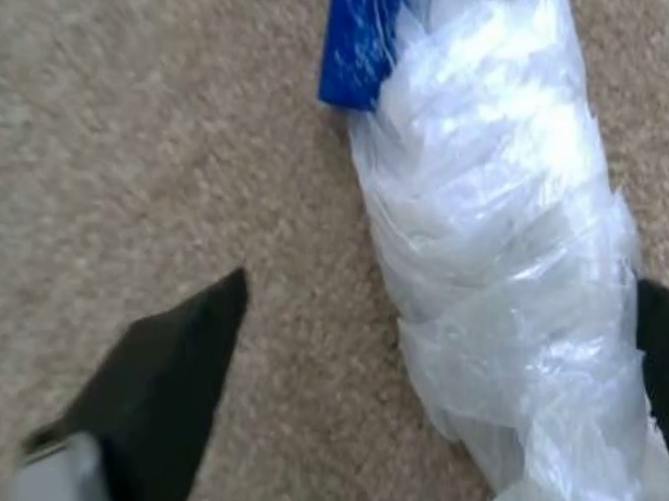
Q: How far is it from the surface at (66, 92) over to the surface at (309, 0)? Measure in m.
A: 0.063 meters
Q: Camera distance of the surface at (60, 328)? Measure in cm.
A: I'd estimate 12.2 centimeters.
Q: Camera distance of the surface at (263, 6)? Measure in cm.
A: Depth: 13.6 centimeters.
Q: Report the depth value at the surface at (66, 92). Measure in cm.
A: 13.1 centimeters.
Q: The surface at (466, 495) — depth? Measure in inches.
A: Its depth is about 4.7 inches.
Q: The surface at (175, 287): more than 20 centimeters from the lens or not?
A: No.
